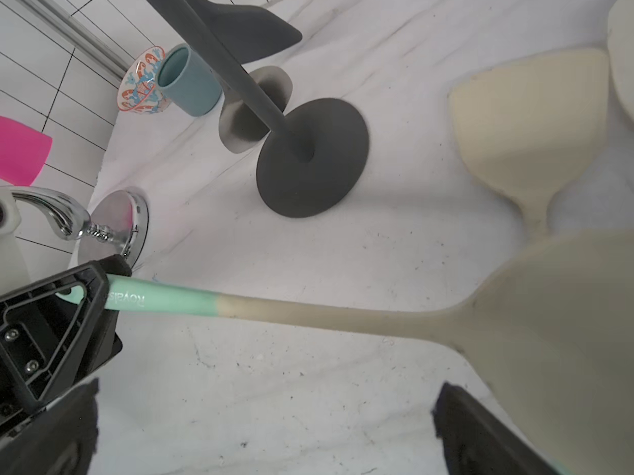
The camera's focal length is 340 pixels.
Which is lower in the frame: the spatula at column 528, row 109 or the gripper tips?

In the frame, the gripper tips appear lower than the spatula at column 528, row 109.

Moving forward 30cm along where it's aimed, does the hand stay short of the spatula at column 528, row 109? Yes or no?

No

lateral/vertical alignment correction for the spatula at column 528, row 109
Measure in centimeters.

Adjust 19.0cm right and 3.6cm up.

